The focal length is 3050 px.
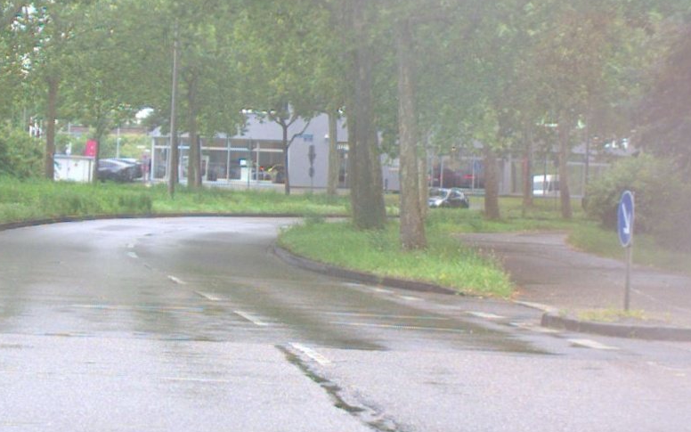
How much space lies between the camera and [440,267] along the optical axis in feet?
159

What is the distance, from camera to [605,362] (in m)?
27.2

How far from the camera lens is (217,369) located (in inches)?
911

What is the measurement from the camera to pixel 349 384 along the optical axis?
896 inches

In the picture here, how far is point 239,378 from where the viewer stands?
22195mm

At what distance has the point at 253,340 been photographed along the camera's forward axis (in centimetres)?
2686

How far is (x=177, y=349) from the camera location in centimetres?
2490

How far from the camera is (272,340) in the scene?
27038 mm

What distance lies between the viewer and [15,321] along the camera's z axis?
28439mm
